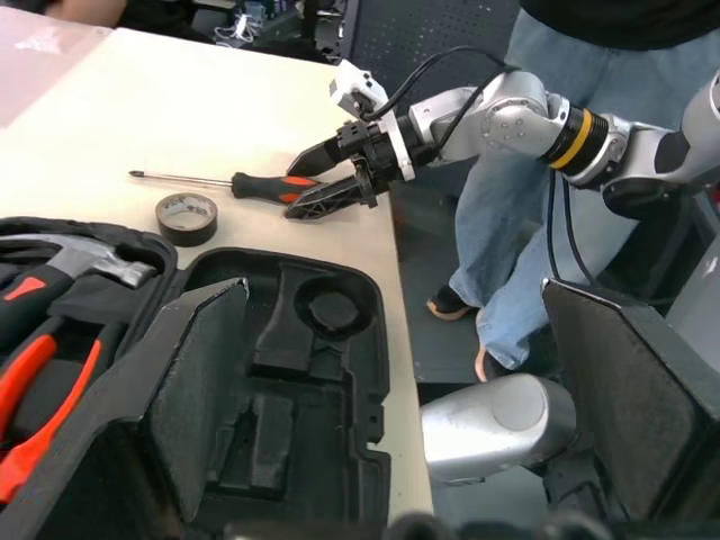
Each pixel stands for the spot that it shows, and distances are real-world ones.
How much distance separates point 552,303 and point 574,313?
11mm

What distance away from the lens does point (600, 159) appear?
0.383 meters

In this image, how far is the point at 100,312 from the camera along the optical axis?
0.901 feet

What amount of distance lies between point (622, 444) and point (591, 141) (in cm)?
37.1

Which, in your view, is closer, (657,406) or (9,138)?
(657,406)

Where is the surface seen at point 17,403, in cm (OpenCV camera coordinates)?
(-17.9, 6.9, 22.9)

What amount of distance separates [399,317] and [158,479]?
0.288 meters

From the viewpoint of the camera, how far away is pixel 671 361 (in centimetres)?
6.5

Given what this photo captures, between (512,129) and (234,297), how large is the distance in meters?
0.344

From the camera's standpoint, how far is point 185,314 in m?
0.077

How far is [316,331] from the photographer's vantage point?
0.987 ft

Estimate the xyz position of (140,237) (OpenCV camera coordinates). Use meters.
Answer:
(-0.161, -0.025, 0.322)

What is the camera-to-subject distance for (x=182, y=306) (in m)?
0.079

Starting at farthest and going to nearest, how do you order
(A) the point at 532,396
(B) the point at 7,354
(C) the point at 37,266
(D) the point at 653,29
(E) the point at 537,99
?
(D) the point at 653,29
(A) the point at 532,396
(E) the point at 537,99
(C) the point at 37,266
(B) the point at 7,354

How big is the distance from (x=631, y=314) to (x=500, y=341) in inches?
42.87

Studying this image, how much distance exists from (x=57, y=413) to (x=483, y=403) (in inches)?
14.66

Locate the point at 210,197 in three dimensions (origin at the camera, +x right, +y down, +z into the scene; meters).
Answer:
(-0.139, -0.069, 0.413)

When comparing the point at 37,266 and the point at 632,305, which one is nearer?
the point at 632,305

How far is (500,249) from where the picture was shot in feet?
3.593

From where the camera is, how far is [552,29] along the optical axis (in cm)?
71.8

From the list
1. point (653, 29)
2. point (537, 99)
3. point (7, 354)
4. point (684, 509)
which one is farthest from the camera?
point (653, 29)

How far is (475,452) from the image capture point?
0.450 m

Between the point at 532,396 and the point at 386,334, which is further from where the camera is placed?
the point at 532,396
